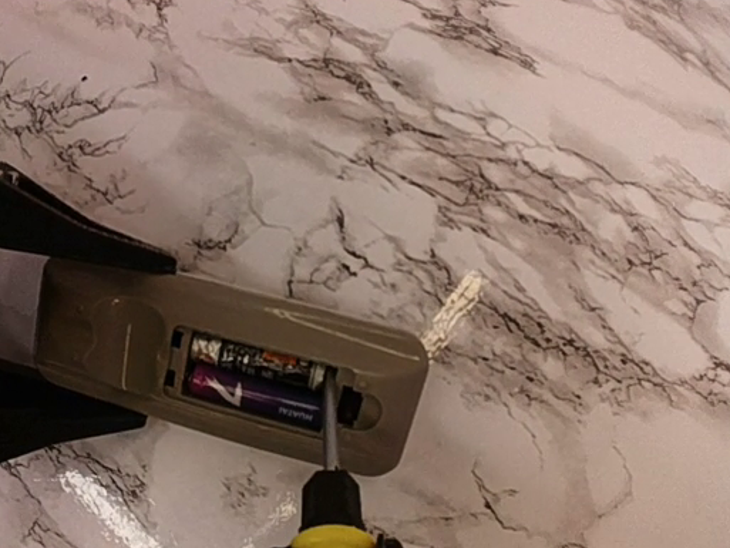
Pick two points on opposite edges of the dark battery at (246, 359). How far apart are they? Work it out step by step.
Actual size ≈ 4.1 cm
Opposite edges: (191, 346), (324, 379)
Apparent size = √((324 − 191)² + (379 − 346)²) = 137 px
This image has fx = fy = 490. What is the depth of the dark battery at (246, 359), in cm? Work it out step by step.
Depth = focal length × actual size / apparent size = 490 × 4.1 / 137 = 14.7 cm
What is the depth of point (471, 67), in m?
0.214
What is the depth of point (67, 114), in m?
0.211
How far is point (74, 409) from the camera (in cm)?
14.5
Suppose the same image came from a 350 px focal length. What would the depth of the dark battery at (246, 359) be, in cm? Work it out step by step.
Depth = focal length × actual size / apparent size = 350 × 4.1 / 137 = 10.5 cm
